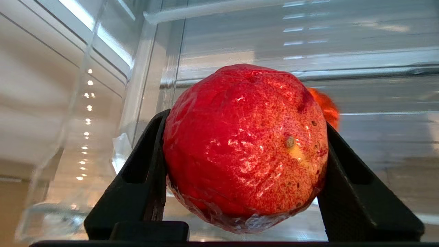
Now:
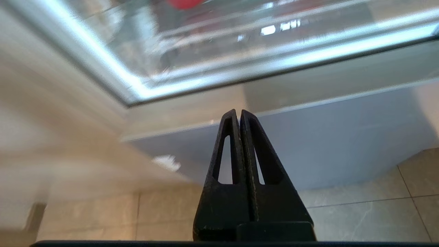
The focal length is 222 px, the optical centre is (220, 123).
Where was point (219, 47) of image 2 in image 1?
[215, 51]
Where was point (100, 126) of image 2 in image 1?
[111, 98]
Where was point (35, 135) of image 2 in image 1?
[56, 98]
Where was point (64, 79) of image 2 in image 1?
[81, 60]
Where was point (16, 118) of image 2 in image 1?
[42, 84]
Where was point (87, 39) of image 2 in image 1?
[101, 35]
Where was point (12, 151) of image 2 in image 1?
[38, 108]
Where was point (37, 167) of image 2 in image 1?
[57, 122]
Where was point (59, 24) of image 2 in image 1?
[78, 24]
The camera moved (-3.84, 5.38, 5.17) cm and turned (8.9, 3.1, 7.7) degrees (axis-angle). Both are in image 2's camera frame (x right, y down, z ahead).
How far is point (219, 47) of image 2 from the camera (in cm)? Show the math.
Match in image 1: (215, 51)
Lens distortion: small
Without the rotation = (215, 51) rotated by (-8.9, -3.1, -7.7) degrees = (196, 89)
Parallax in y = 89 - 47 = 42 px
Pixels from centre = 89 - 123 = -34 px
Depth = (focal length × move down - pixels from centre × move ahead) / parallax = (222 × 5.38 - (-34) × 5.17) / 42 = (1194.36 - (-175.78)) / 42 = 1370.14 / 42 = 32.6 cm
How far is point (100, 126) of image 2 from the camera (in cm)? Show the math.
Match in image 1: (111, 98)
Lens distortion: small
Without the rotation = (111, 98) rotated by (-8.9, -3.1, -7.7) degrees = (96, 148)
Parallax in y = 148 - 126 = 22 px
Pixels from centre = 148 - 123 = 25 px
Depth = (focal length × move down - pixels from centre × move ahead) / parallax = (222 × 5.38 - 25 × 5.17) / 22 = (1194.36 - 129.25) / 22 = 1065.11 / 22 = 48.4 cm
